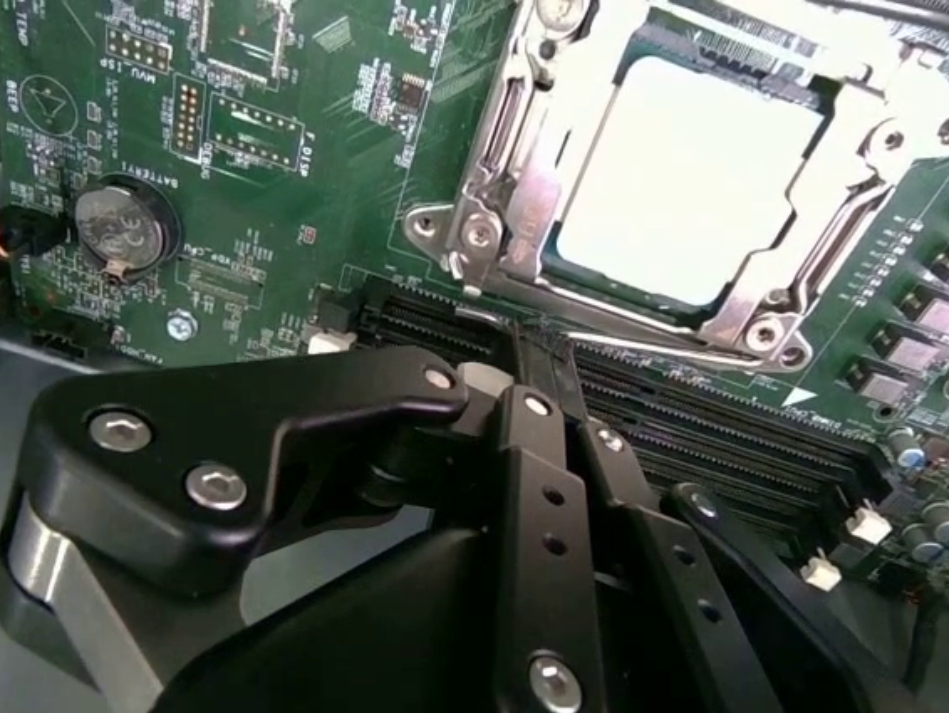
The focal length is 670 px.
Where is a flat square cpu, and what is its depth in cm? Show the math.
Pixel: (693, 187)
Endpoints: (650, 293), (722, 81)
Size in pixels = √((722 − 650)² + (293 − 81)²) = 224 px
Real size ≈ 4.4 cm
Depth = focal length × real size ÷ size in pixels = 670 × 4.4 ÷ 224 = 13.2 cm
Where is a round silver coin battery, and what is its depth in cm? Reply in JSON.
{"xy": [123, 227], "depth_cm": 15.0}
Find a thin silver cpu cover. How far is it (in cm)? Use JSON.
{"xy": [500, 151], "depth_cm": 13.4}
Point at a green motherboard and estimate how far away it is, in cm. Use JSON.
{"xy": [284, 202], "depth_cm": 15.1}
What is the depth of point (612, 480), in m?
0.11
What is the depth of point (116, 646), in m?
0.07
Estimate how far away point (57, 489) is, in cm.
7.0
